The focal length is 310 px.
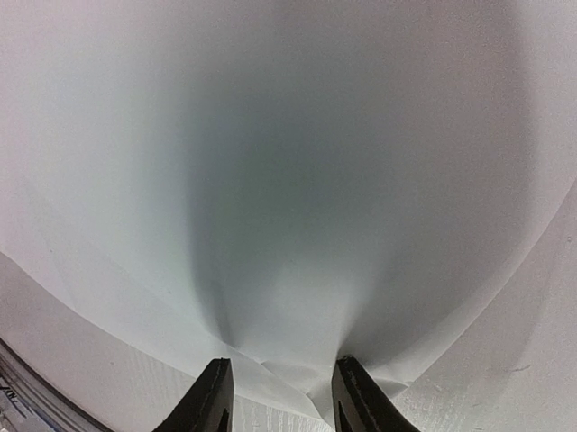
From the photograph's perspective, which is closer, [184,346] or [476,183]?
[476,183]

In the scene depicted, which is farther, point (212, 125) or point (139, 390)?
point (139, 390)

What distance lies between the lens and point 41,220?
13.6 cm

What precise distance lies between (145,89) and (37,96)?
84 millimetres

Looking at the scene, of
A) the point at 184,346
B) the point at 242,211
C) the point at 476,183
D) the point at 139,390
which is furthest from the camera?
the point at 139,390

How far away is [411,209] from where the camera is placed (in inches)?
2.99

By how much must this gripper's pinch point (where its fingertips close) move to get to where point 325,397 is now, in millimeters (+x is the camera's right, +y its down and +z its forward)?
(14, 16, 7)

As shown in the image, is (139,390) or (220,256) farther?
(139,390)

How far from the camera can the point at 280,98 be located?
0.08 meters

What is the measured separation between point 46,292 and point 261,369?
148 millimetres

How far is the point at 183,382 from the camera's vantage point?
0.12 meters

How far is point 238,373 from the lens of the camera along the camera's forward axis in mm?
113

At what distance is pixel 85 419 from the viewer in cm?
18.7

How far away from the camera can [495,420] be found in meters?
0.08

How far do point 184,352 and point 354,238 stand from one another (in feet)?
0.29

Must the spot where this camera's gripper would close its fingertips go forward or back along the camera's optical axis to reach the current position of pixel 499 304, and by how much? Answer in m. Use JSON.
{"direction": "back", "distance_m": 0.020}

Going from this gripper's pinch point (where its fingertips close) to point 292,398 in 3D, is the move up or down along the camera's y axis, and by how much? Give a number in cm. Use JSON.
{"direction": "down", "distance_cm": 1.9}

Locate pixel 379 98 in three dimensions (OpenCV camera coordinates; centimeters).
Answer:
(2.5, -3.0, 7.2)

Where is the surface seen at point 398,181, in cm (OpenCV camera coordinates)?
(3.0, -0.9, 7.5)

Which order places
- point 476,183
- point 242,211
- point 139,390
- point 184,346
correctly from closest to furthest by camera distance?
point 476,183, point 242,211, point 184,346, point 139,390

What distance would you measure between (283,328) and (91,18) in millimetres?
146

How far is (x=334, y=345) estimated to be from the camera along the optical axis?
9.4 cm

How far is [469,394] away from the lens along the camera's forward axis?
0.272 feet

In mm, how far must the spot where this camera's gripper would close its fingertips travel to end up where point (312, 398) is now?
22

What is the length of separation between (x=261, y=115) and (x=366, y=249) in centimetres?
4.7

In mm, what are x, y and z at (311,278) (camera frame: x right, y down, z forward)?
(9, 18, 91)

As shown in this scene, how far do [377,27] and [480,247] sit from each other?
65 mm
